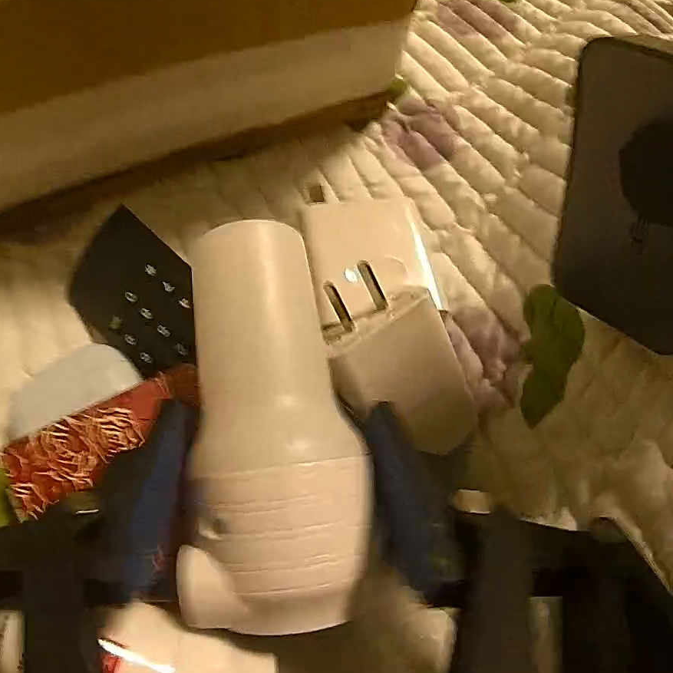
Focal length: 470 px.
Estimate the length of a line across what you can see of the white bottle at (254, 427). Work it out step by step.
Actual size ~ 3.4 cm
Edge pixels: (200, 425), (355, 431)
Size in pixels = sqrt((355 - 200)**2 + (431 - 425)**2) = 155 px
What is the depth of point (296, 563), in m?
0.083
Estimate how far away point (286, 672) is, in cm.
9.5
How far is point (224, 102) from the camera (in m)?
0.168
